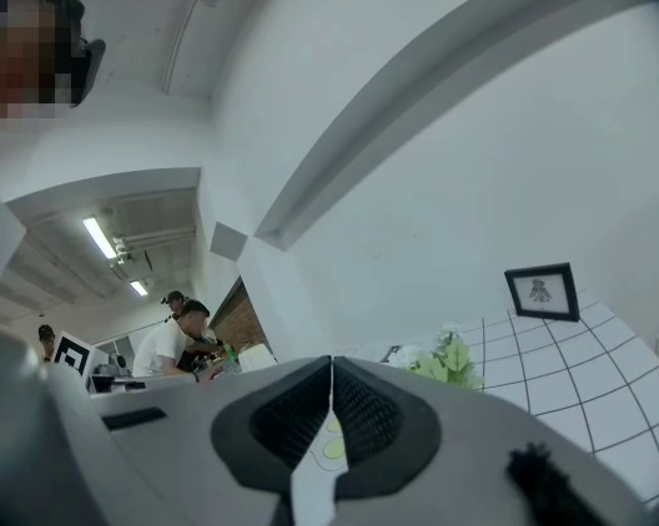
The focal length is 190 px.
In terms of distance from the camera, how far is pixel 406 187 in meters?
0.570

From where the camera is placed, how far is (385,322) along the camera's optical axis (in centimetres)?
75.7

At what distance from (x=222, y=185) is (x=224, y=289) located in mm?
1432

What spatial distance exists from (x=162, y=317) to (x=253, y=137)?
5.742 m

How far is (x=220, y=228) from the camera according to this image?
1038mm

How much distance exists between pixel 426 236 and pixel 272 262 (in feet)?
2.780

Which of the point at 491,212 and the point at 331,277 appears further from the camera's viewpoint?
the point at 331,277

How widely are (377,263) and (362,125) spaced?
1.723 feet

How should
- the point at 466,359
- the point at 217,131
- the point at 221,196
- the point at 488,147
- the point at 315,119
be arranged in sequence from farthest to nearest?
the point at 217,131 > the point at 221,196 > the point at 315,119 > the point at 488,147 > the point at 466,359

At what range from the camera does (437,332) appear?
0.478 metres

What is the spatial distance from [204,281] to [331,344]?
9.980ft

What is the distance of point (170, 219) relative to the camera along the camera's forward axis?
2.617m

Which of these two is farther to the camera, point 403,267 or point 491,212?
point 403,267

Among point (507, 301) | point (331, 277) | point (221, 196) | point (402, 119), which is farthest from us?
point (221, 196)

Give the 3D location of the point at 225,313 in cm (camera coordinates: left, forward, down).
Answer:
(181.1, 298.0, 87.3)

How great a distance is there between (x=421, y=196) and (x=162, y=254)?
190.95 inches

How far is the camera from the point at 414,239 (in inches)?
23.45

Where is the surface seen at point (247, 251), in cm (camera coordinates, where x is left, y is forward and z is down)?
(51.5, 113.3, -7.5)

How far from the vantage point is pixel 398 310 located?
0.699m

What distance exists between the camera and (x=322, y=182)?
0.817 meters

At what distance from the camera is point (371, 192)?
2.182 ft

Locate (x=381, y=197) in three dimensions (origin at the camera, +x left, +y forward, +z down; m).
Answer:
(-0.186, 0.643, -0.237)

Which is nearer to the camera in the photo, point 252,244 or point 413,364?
point 413,364
